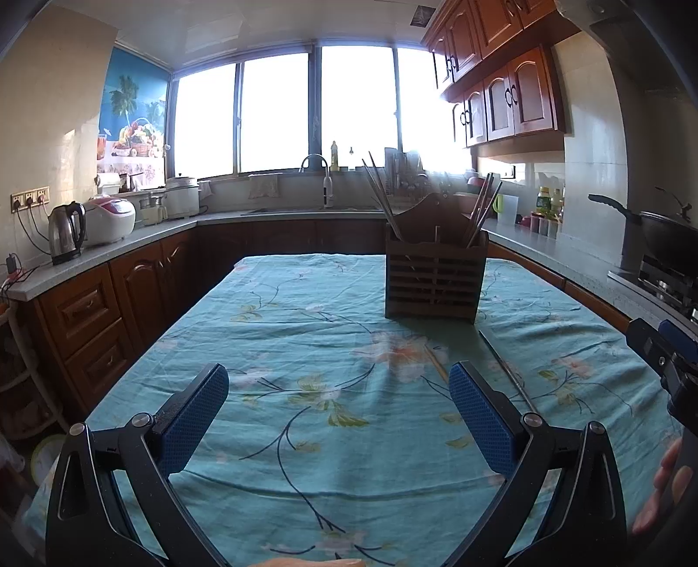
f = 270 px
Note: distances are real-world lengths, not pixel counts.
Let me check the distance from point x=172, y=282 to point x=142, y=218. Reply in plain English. The estimated distance from point x=142, y=218 to point x=172, y=282 is 66.8 centimeters.
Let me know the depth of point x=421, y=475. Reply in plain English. Seen from the camera, point x=421, y=475 lies at a depth of 15.4 centimeters.
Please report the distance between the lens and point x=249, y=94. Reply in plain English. Measured from the camera, point x=249, y=94 is 176.3 centimeters away.
